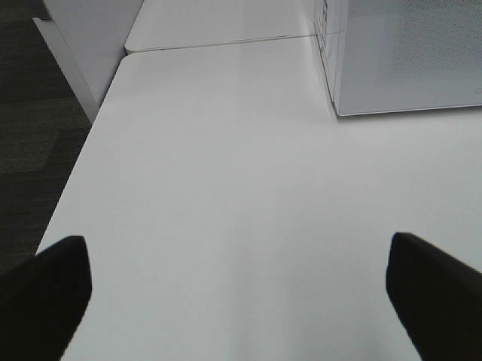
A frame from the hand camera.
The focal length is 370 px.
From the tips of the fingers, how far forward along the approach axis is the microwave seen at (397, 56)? approx. 34.9 centimetres
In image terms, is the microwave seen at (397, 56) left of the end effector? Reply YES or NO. NO
